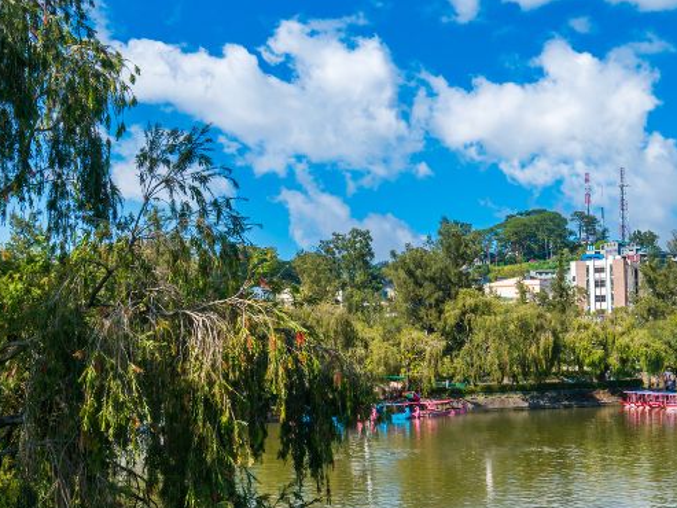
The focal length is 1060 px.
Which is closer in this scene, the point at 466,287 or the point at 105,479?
the point at 105,479

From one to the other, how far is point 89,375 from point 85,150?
3.06 meters

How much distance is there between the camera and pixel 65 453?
1038cm

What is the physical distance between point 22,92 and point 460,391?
6054 centimetres

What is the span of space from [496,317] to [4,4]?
58.1 m

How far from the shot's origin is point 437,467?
39.8 m

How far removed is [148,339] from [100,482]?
1.51 metres

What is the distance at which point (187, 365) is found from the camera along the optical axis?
33.4 feet

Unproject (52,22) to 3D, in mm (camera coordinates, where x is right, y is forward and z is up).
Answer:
(-3131, 11946, 2535)

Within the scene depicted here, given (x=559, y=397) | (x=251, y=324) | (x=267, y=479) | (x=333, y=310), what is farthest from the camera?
(x=559, y=397)

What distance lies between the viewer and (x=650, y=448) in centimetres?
4394

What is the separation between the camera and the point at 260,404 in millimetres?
10502

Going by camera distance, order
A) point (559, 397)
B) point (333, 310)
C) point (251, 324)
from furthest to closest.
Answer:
point (559, 397) → point (333, 310) → point (251, 324)

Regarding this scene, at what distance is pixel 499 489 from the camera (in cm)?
3370

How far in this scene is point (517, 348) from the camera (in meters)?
66.6

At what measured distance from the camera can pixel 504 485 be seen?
3456 centimetres

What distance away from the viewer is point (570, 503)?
30502 mm

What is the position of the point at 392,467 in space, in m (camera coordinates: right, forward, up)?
(2.06, 40.20, -8.18)

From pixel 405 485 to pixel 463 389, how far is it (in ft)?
118

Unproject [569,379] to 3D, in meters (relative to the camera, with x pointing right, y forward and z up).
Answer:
(16.59, 75.25, -9.04)

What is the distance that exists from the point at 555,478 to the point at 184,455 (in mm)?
27352

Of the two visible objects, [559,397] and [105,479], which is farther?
[559,397]

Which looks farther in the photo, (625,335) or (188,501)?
(625,335)
